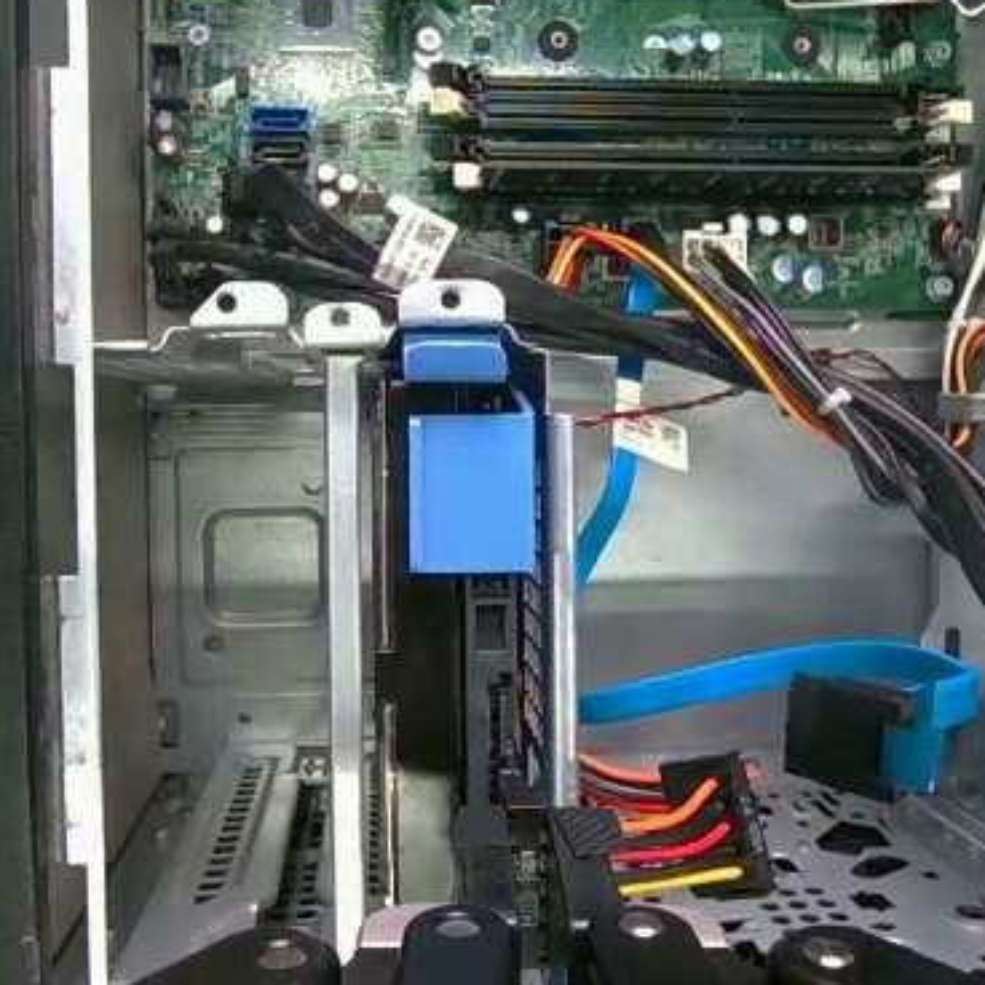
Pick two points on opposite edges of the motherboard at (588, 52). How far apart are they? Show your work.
Real size ≈ 24.3 cm
Edges: (148, 52), (954, 52)
Size in the image = 954 - 148 = 806 px
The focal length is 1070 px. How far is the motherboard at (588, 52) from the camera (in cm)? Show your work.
Distance from the camera = focal length × real size / size in the image = 1070 × 24.3 / 806 = 32.3 cm
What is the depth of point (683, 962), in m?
0.11
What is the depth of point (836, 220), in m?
0.32
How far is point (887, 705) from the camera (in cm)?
20.2
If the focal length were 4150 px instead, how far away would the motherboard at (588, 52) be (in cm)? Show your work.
Distance from the camera = focal length × real size / size in the image = 4150 × 24.3 / 806 = 125.1 cm
